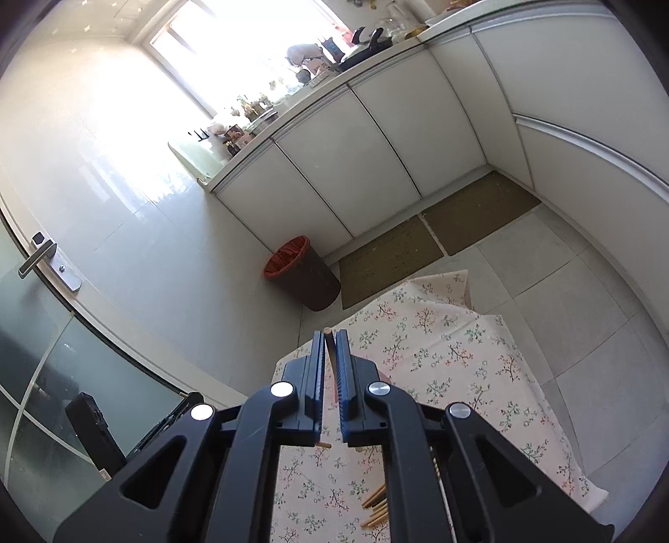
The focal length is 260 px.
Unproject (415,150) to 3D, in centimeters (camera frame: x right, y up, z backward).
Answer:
(37.8, 55.8, -100.3)

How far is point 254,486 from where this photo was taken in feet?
0.134

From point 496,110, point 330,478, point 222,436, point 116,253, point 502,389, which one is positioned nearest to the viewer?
point 222,436

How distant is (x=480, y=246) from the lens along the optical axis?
2.814 feet

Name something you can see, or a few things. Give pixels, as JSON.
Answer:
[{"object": "glass door", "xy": [46, 300]}]

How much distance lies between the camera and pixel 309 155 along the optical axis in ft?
3.369

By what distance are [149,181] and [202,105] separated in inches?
39.78

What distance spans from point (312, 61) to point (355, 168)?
31.29 inches

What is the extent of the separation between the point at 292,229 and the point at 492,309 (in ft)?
3.165

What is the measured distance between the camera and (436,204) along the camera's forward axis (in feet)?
3.903

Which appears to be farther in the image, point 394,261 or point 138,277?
point 394,261

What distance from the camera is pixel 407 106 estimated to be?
0.874m

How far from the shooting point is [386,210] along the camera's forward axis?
120.4cm

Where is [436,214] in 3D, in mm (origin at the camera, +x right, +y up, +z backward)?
(514, 302, -1150)

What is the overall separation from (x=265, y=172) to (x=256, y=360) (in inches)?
31.45

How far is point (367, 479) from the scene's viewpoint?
347mm

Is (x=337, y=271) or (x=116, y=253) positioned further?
(x=337, y=271)

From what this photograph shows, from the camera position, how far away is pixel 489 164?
100.6cm
